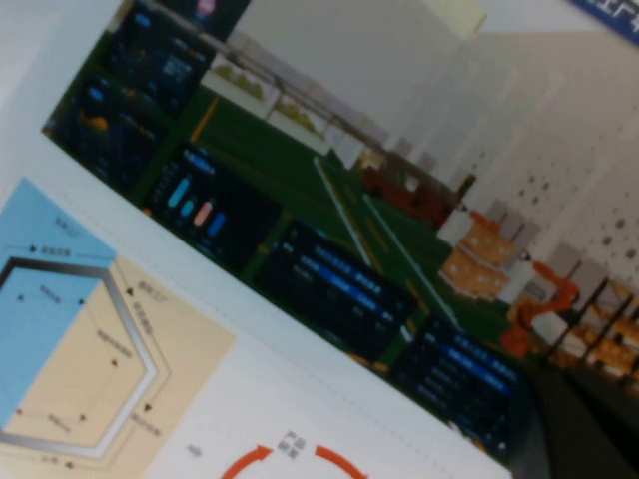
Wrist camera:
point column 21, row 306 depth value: 146 millimeters
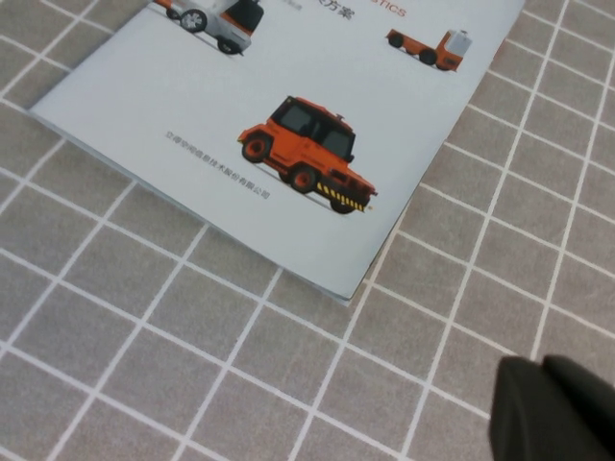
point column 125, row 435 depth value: 273 millimeters
